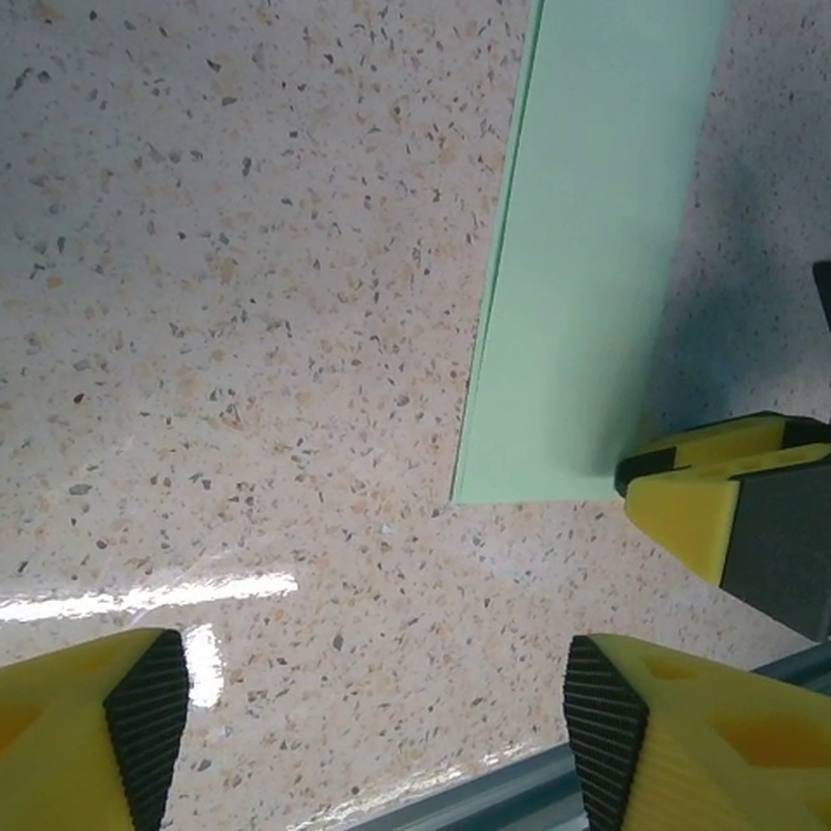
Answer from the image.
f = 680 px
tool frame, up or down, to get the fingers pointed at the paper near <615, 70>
up

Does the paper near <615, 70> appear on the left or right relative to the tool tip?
right

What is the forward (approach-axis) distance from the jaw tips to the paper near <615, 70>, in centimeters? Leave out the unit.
19.0

